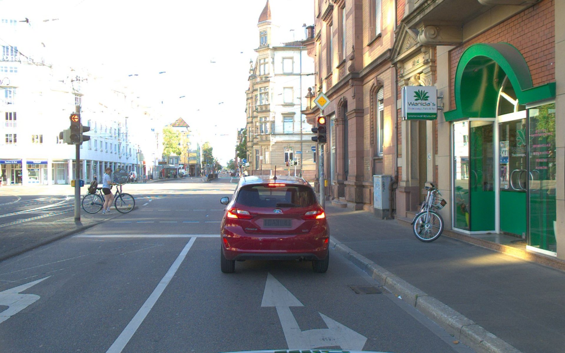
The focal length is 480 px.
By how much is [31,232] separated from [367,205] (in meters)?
10.7

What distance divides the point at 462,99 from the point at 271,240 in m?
5.16

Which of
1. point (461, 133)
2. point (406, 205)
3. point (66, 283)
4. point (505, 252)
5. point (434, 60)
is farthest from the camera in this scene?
point (406, 205)

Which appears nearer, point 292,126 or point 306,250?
point 306,250

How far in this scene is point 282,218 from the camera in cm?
691

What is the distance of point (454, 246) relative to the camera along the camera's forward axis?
9.02m

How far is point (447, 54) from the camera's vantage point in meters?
10.5

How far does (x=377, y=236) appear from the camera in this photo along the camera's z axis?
35.4 ft

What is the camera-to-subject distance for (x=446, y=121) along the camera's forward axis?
1049 cm

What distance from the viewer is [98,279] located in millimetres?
6864

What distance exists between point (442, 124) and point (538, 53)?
3.35m

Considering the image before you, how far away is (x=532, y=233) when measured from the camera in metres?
7.72

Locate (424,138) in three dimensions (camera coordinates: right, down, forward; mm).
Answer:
(3774, -915, 13087)

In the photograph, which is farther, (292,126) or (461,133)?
(292,126)

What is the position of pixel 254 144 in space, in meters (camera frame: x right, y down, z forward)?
(-5.04, -4.25, 72.23)

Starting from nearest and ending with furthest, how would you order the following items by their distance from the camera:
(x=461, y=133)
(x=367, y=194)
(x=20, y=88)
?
(x=461, y=133) < (x=367, y=194) < (x=20, y=88)

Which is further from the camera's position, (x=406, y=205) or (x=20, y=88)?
(x=20, y=88)

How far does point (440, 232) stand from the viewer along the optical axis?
9609 mm

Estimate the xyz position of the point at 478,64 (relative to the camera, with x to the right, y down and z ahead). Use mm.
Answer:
(3624, -1974, 8989)

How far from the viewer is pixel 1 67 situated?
61771 millimetres

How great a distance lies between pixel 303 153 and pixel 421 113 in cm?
5502

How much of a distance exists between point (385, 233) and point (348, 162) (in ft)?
30.9

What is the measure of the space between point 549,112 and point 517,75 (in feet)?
2.47
